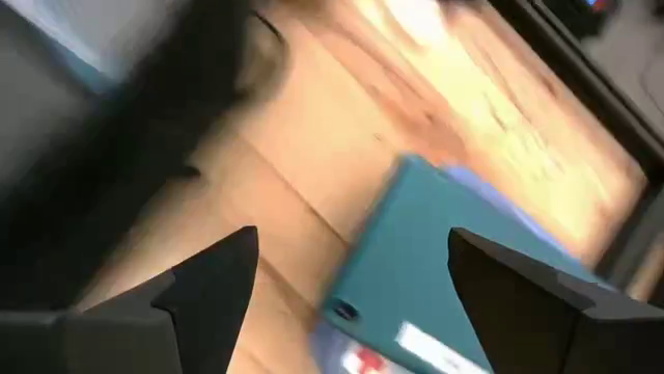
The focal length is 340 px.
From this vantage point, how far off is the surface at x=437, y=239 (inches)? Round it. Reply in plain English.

The z-distance from the camera to the surface at x=437, y=239 is 8 inches.

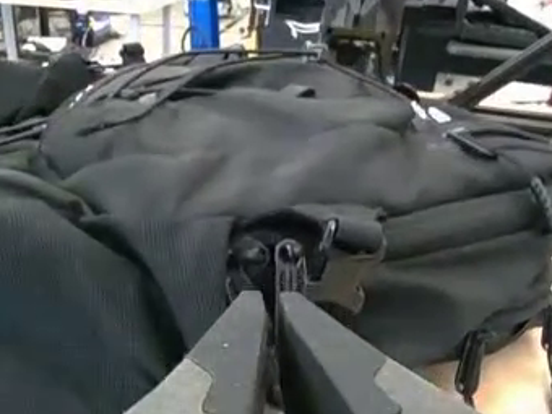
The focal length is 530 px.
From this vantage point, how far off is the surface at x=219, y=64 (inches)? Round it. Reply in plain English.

The z-distance from the camera to the surface at x=219, y=64 is 14 inches.

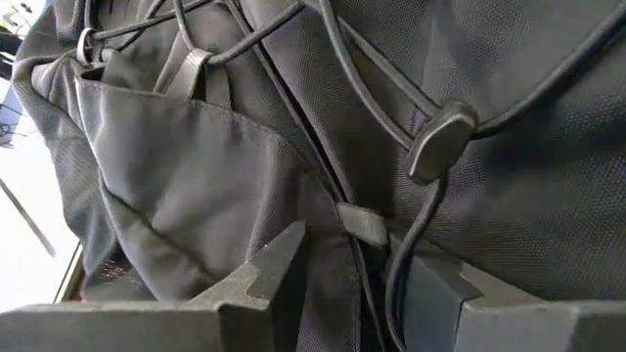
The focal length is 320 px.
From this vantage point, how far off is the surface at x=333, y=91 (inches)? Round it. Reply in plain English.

The z-distance from the camera to the surface at x=333, y=91 is 4 inches.

